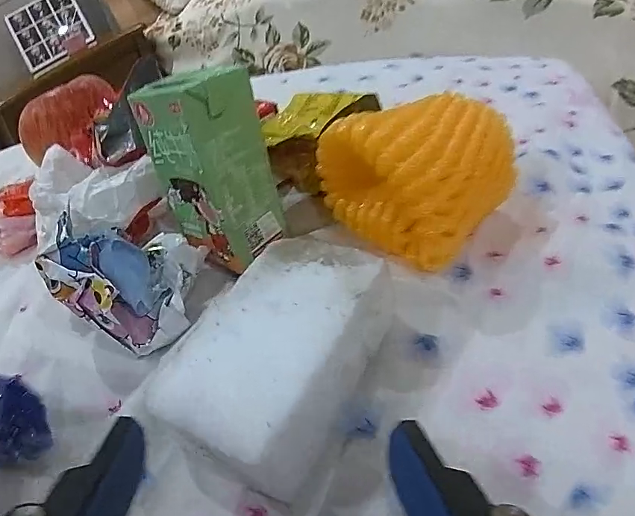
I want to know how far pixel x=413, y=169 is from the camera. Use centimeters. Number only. 13.8
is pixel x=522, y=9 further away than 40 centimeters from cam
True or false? true
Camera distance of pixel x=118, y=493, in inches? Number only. 3.3
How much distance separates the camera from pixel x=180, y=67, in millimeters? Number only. 1171
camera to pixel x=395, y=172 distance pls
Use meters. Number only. 0.139
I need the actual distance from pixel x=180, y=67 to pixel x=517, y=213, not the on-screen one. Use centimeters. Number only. 121.4
